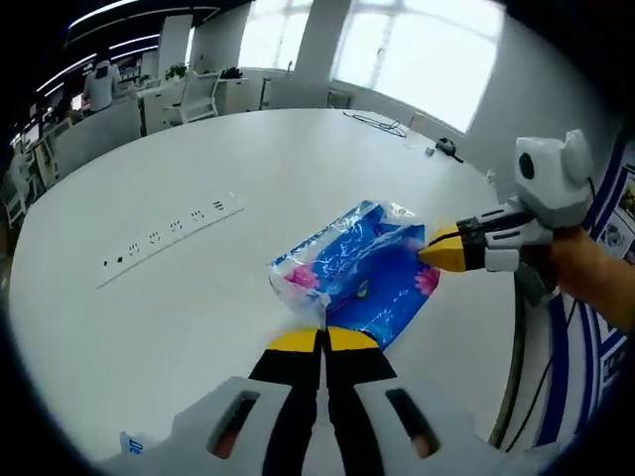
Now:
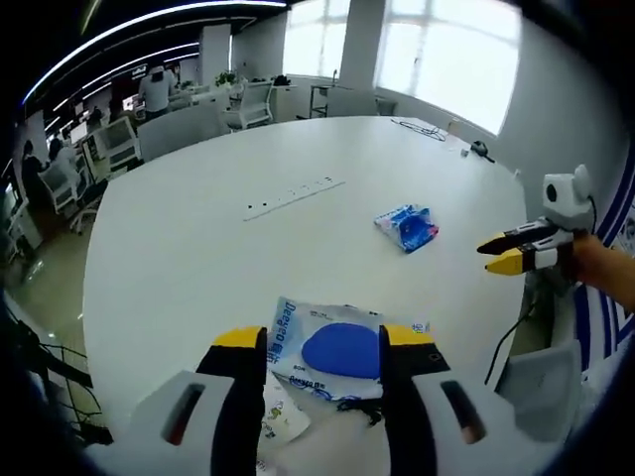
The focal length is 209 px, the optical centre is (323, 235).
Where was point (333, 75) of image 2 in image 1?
[288, 67]
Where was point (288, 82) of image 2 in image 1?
[240, 75]
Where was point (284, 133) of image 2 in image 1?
[196, 133]
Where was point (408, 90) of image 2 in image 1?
[368, 83]
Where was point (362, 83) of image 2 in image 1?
[318, 75]
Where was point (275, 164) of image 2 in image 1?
[159, 182]
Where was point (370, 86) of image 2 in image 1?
[326, 79]
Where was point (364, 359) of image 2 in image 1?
out of view
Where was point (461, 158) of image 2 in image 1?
[425, 157]
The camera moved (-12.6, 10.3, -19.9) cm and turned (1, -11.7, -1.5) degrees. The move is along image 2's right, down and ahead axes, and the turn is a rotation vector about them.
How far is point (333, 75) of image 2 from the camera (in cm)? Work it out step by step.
Match in image 1: (288, 67)
Lens distortion: too large to triangulate
Depth ≈ 256.8 cm
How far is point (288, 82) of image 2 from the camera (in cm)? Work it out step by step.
Match in image 1: (240, 75)
Lens distortion: too large to triangulate
Depth ≈ 273.8 cm
